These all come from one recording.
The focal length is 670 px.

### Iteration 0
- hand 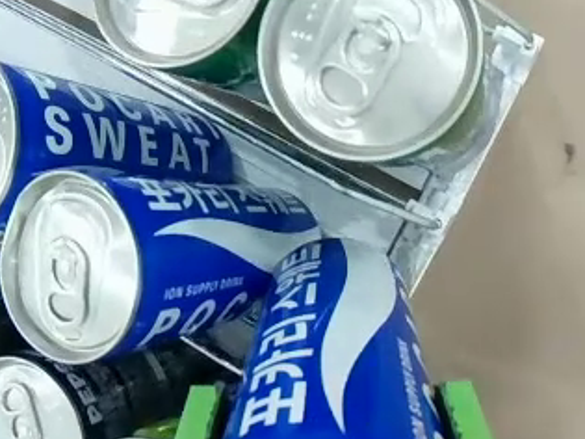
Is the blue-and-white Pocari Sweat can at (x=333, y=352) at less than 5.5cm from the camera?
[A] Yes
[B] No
B
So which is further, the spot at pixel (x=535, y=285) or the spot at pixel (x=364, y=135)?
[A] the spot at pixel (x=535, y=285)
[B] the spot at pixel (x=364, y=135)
A
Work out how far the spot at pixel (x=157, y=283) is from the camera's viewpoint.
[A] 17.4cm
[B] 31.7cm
A

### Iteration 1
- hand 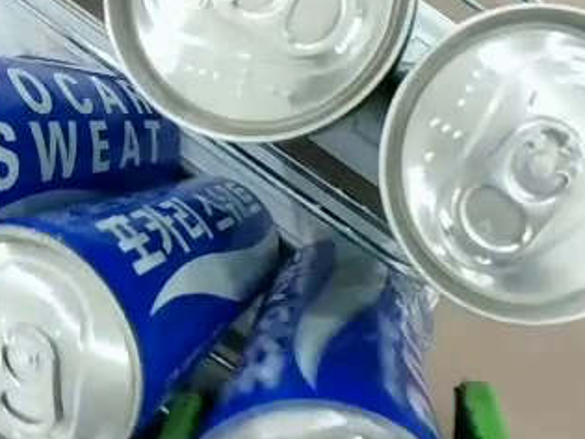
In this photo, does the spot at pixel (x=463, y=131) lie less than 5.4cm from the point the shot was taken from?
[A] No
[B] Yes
A
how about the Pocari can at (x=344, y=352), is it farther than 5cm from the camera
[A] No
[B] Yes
B
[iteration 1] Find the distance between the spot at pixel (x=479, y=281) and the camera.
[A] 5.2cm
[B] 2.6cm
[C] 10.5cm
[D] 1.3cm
C

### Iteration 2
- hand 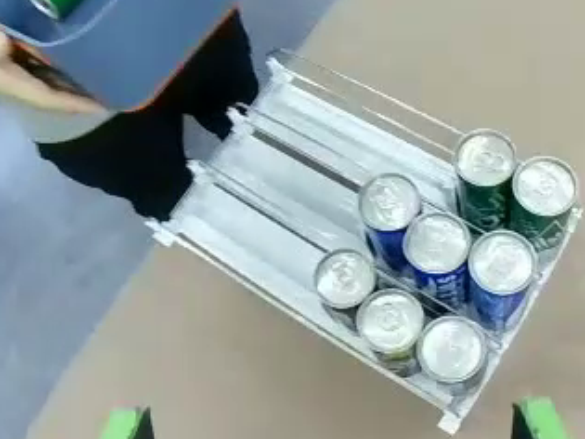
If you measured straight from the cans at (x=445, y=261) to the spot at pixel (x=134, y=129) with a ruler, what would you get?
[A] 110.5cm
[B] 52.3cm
B
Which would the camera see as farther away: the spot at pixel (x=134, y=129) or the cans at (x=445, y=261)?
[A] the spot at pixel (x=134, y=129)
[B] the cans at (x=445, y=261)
A

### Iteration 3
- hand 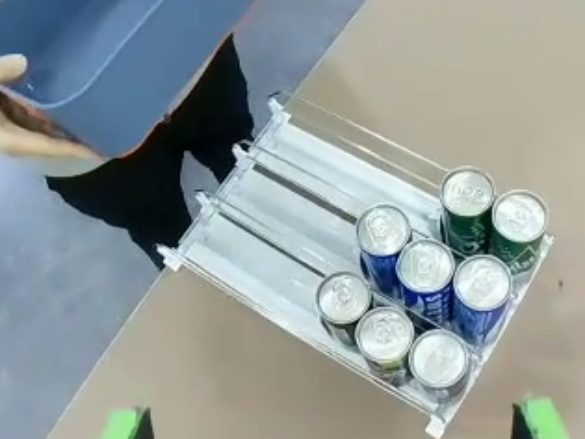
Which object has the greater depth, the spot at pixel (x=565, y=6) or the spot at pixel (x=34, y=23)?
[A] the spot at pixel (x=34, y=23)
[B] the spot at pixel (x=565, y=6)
B
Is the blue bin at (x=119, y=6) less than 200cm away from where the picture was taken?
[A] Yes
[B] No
A
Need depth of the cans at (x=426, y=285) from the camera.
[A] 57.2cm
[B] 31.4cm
A

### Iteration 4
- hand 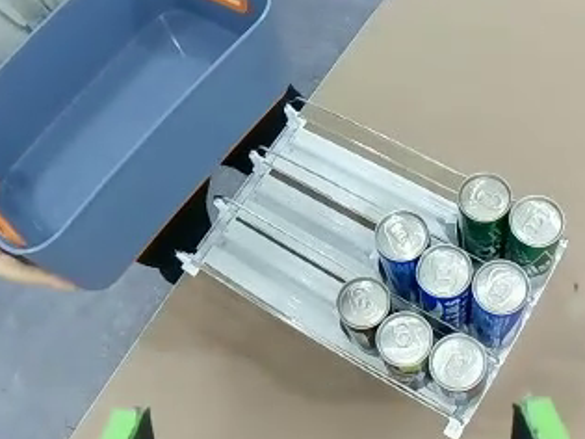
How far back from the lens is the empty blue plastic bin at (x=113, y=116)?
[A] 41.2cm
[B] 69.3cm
B
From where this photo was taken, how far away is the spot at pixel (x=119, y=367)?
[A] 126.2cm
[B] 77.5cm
B
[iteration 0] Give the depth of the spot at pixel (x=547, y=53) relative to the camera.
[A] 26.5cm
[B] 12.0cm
A
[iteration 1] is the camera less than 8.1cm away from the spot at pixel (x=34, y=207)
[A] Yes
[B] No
B
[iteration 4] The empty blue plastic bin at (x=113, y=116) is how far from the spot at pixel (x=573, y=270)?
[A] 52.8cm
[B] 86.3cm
A
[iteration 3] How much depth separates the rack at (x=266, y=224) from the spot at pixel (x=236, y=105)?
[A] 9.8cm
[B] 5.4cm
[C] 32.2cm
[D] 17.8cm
C
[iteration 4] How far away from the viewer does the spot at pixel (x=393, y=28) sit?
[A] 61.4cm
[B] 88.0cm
B
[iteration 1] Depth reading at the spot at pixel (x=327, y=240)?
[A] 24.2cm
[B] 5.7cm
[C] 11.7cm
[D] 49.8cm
A
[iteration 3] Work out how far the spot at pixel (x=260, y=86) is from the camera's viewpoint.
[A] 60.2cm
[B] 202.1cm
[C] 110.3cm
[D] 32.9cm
B
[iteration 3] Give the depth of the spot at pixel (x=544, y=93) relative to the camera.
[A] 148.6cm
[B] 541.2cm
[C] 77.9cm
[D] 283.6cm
C
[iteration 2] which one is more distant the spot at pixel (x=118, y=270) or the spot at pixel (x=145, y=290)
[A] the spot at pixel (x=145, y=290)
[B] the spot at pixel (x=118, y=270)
B
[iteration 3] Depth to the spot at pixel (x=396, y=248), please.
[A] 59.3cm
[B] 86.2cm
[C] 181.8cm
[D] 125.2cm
A
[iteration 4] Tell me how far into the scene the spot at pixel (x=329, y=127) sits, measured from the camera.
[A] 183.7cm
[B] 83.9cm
B
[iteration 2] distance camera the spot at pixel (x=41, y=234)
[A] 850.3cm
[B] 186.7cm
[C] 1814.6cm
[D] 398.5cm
B
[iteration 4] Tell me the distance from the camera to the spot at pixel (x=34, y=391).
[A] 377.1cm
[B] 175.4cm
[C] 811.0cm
B
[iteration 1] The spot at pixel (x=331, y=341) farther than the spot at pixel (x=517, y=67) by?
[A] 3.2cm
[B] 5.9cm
A
